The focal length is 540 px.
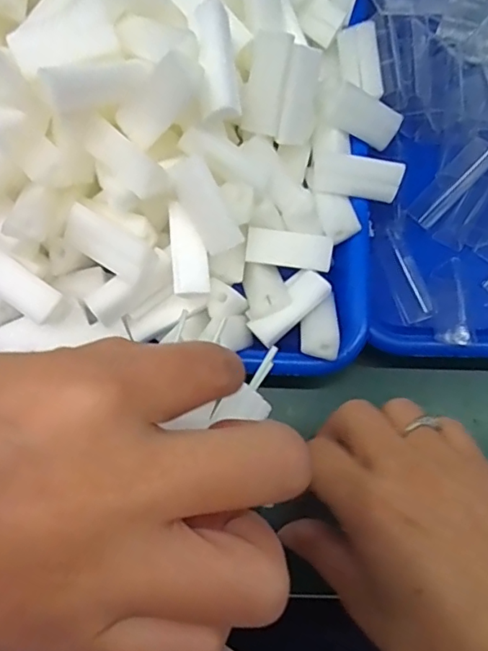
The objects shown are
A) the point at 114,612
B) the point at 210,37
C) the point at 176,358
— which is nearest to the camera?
the point at 114,612

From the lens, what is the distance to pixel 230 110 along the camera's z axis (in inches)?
9.57

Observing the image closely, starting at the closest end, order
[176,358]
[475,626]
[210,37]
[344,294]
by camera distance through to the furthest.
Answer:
[176,358] → [475,626] → [210,37] → [344,294]

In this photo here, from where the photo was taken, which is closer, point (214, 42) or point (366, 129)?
point (214, 42)

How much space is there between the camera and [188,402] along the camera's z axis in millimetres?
134

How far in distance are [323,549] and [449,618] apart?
6.4 centimetres

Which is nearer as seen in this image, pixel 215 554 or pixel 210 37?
pixel 215 554

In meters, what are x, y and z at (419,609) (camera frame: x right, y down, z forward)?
(0.060, 0.098, 0.181)

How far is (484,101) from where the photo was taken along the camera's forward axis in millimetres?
327

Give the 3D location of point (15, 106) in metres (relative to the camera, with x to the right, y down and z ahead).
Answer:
(-0.095, -0.091, 0.230)

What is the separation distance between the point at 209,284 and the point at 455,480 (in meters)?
0.140

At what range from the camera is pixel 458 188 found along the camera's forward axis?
318mm

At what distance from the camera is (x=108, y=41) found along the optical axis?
0.799 feet

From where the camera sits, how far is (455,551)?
186 mm

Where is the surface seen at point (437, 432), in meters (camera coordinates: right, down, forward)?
(0.083, 0.046, 0.231)

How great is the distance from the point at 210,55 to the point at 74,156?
8.0 cm

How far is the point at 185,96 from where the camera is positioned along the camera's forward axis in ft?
0.776

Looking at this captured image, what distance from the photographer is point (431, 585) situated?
181 mm

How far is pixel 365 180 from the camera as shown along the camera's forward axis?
0.965ft

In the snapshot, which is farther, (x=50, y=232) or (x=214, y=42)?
(x=50, y=232)

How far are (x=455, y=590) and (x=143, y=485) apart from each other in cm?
13.0

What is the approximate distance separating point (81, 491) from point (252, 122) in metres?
0.221

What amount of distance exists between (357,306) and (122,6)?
0.182m
